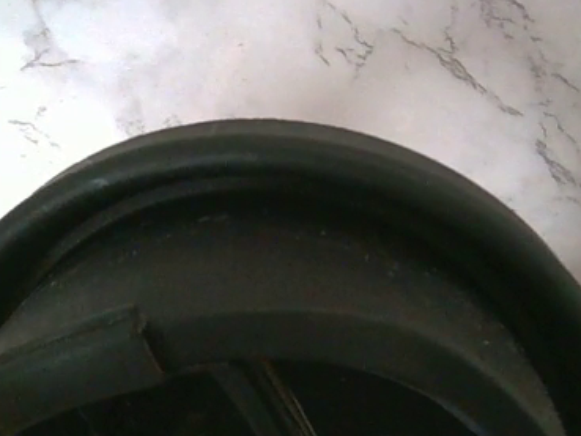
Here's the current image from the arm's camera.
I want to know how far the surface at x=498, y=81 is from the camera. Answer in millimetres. roughly 196 mm
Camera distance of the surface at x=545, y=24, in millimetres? roughly 193 mm
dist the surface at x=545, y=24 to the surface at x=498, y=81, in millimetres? roughly 21 mm
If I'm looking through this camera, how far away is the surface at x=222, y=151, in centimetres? roughly 7.0 cm
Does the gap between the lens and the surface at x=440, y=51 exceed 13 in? no
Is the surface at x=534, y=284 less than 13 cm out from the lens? yes
